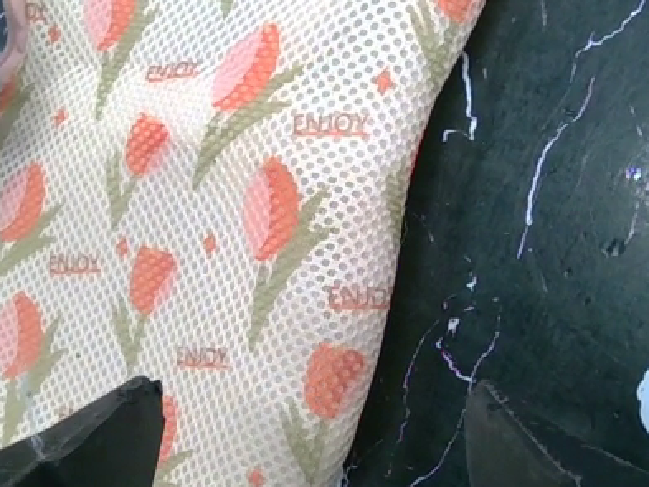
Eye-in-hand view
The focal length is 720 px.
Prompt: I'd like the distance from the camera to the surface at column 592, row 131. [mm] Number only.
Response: 201

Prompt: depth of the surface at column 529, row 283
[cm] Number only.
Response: 20.3

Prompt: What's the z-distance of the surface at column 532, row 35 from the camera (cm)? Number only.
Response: 21.3

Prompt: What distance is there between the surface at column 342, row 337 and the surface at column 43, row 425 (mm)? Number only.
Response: 120

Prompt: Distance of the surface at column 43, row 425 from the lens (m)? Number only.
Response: 0.246

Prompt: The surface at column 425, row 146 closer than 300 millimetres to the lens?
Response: Yes.

